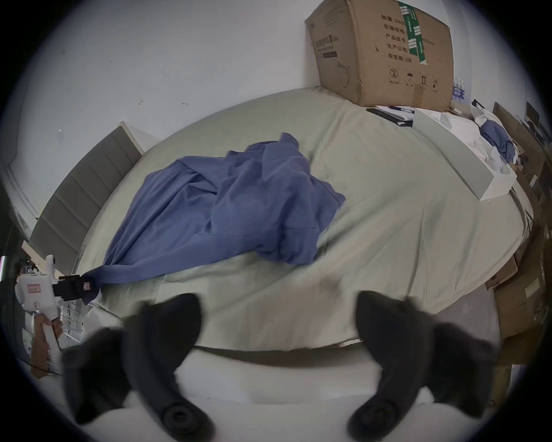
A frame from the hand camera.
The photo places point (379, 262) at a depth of 15 centimetres.
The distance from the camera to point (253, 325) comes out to 15 centimetres.
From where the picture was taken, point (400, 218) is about 17 centimetres away.
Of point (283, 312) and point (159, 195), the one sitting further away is point (159, 195).
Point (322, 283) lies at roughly 16 centimetres from the camera.
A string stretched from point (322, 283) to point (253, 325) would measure 8 centimetres.
